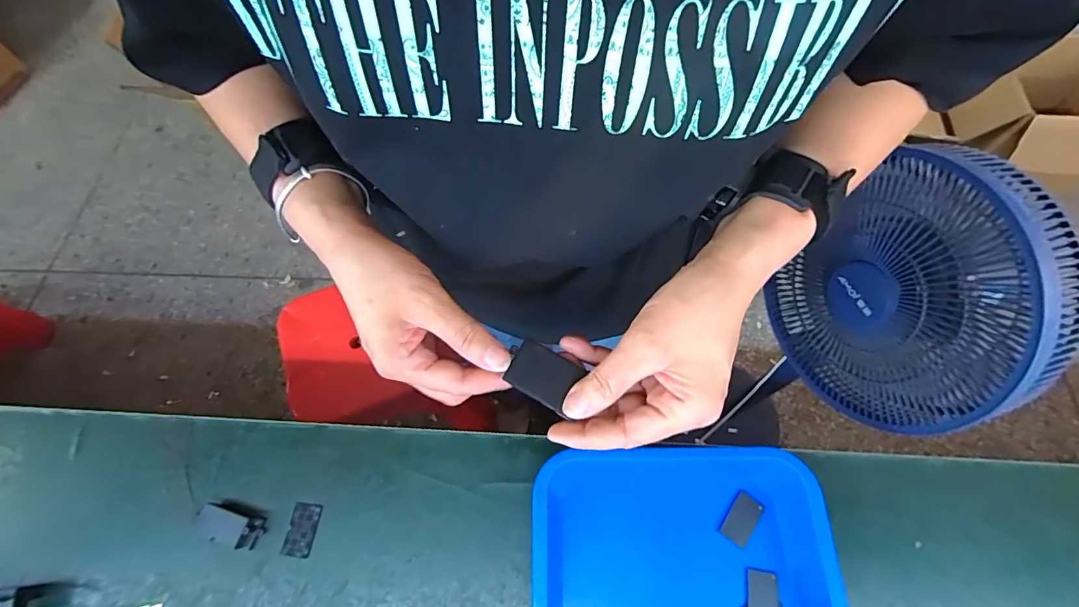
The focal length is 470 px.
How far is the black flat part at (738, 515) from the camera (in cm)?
47.3
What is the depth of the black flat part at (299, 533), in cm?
48.3
